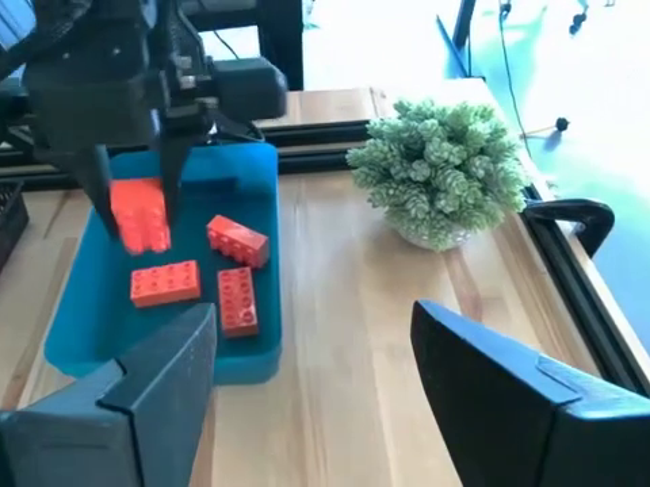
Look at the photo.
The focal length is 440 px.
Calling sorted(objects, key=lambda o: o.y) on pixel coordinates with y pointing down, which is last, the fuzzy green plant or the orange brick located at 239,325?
the orange brick
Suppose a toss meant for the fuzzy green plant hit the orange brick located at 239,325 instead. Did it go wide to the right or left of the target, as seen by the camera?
left
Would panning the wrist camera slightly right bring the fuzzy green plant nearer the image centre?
yes
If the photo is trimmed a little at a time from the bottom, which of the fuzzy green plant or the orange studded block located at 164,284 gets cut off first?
the orange studded block
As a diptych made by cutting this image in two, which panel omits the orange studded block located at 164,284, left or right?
right
